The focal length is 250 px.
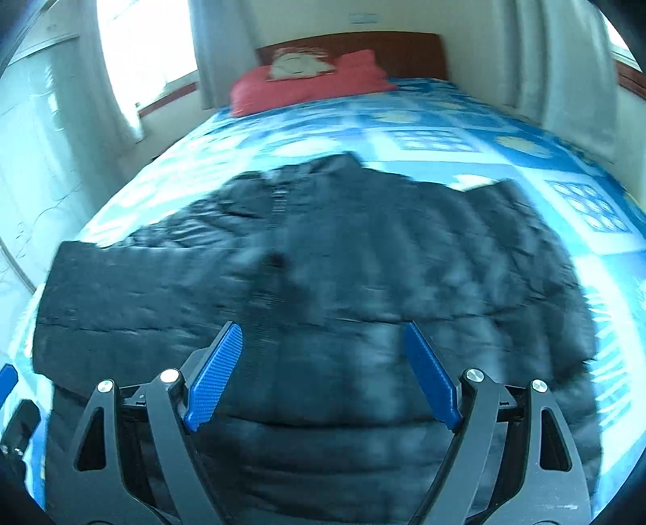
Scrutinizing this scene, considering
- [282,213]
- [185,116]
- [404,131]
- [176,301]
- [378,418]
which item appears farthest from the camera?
[185,116]

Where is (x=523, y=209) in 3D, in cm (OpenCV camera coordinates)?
(19.9, -5.2, 18.4)

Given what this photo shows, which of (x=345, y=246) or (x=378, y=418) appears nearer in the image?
(x=378, y=418)

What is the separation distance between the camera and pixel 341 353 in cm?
15.7

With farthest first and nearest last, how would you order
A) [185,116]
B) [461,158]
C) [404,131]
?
[185,116], [404,131], [461,158]

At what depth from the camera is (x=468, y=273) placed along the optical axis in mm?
178

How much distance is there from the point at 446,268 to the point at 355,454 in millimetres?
153

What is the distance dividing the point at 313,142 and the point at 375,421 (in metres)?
0.497

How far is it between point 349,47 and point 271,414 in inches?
64.18

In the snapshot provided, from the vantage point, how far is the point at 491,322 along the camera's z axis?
148mm

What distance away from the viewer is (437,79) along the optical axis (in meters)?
1.098

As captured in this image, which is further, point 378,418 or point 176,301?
point 176,301

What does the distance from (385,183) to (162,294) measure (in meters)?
0.270

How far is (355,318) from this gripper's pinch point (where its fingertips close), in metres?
0.049

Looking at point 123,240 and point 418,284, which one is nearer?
point 418,284

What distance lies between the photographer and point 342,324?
17.2 centimetres

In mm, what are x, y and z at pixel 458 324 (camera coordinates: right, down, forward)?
(96, 45, 154)

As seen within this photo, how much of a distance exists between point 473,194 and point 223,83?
1.636 m

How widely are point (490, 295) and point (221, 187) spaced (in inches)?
13.95

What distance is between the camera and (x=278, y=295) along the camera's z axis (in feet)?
0.645

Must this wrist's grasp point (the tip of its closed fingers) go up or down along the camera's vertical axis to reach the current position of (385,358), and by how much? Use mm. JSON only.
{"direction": "down", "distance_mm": 27}

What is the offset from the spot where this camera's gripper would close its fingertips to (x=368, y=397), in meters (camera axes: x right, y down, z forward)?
(0.026, 0.046, 0.004)

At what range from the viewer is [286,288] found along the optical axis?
20.0 cm

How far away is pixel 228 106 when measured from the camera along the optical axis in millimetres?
1251

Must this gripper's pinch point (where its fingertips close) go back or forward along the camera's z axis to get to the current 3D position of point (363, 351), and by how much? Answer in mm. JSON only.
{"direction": "forward", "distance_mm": 26}

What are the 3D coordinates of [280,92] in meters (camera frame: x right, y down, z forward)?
(-0.205, -0.801, 0.971)

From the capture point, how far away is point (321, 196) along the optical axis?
0.283m
